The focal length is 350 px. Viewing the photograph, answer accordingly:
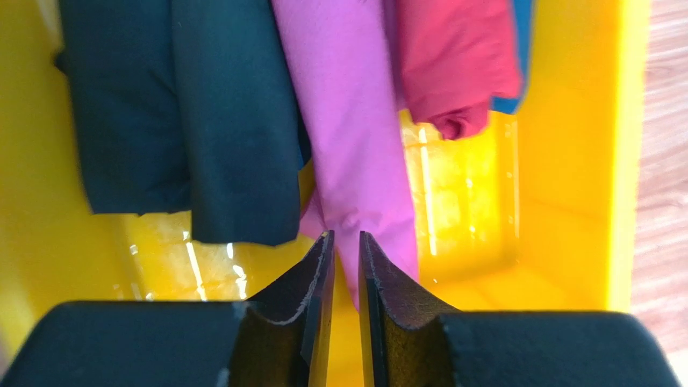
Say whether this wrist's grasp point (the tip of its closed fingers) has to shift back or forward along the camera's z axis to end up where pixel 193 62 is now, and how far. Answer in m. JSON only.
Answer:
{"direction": "back", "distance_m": 0.018}

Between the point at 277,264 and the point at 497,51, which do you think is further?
the point at 277,264

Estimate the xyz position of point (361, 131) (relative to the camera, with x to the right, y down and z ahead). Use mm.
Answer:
(5, -27, 146)

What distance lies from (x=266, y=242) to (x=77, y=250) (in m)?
0.077

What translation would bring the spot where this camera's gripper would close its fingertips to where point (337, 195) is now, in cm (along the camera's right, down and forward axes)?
(-0.4, -2.0, 0.6)

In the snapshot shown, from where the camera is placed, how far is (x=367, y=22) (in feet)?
0.435

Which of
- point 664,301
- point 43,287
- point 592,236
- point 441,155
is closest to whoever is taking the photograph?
point 43,287

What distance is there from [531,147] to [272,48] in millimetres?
143

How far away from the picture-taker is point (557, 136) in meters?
0.170

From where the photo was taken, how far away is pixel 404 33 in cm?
13.7

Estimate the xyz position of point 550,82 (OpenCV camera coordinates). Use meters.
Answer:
(0.098, -0.055, 0.168)

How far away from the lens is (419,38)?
13.6cm

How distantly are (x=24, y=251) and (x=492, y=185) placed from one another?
0.705 ft

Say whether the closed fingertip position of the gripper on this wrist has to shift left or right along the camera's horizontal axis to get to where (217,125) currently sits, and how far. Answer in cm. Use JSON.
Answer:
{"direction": "left", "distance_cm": 4.9}

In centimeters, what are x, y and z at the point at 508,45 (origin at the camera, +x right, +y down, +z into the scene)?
(6.5, -6.2, 14.1)

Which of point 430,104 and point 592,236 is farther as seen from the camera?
point 592,236

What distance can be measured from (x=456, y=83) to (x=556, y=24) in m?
0.067

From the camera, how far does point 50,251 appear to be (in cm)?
12.8

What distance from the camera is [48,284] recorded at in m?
0.125

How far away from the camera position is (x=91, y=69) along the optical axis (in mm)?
134

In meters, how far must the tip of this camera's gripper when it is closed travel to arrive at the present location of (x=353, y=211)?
0.016

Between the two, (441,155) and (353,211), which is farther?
(441,155)

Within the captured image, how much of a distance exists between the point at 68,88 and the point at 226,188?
0.076 meters

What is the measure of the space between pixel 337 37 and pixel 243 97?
42 mm

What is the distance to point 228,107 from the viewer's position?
0.433 ft

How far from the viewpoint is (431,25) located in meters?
0.134

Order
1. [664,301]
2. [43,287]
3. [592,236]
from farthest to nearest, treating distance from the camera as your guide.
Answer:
[664,301] > [592,236] > [43,287]
